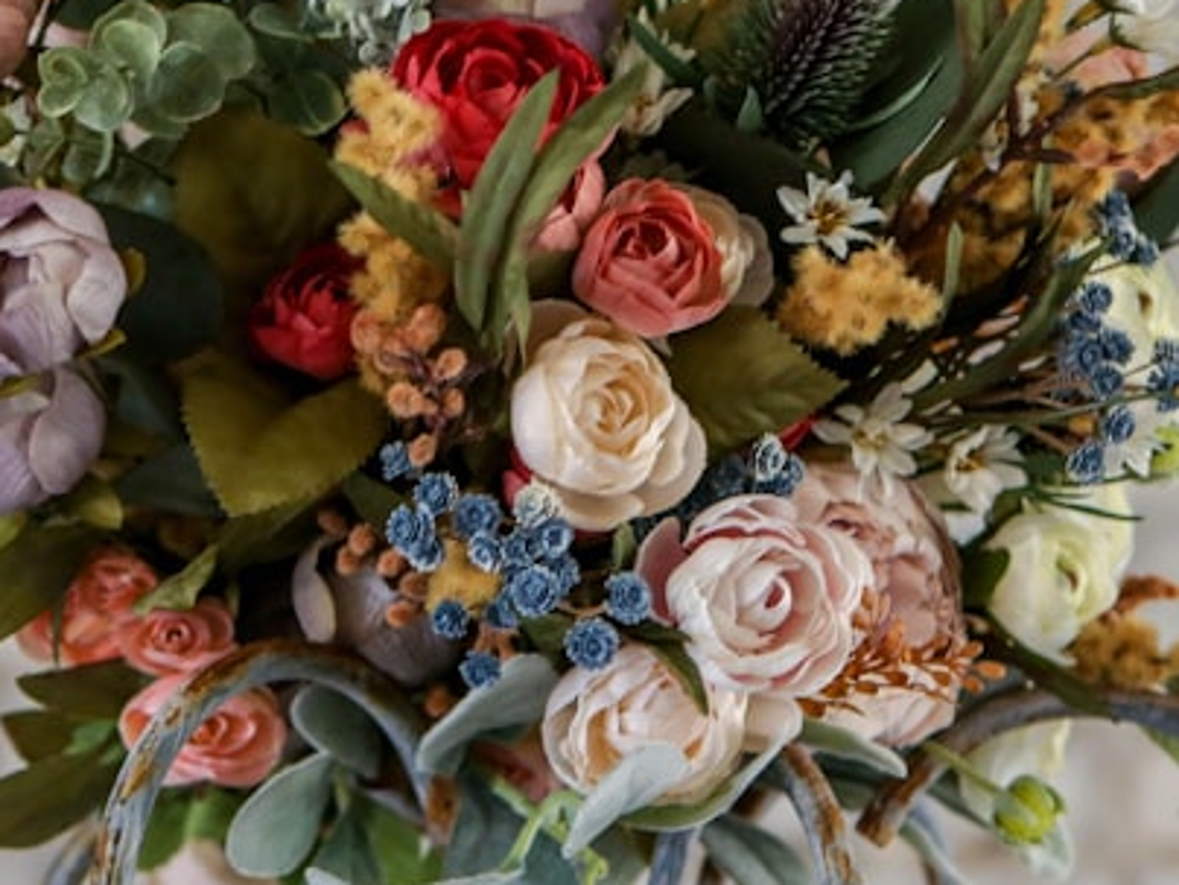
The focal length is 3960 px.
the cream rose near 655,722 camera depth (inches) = 33
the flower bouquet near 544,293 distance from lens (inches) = 34
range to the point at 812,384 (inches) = 34
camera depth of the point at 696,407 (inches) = 34
